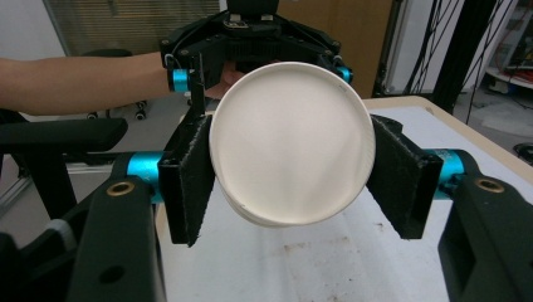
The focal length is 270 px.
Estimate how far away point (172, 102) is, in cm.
210.1
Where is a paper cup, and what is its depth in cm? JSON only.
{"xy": [293, 142], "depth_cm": 9.6}
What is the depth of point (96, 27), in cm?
199.2
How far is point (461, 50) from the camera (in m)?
1.184
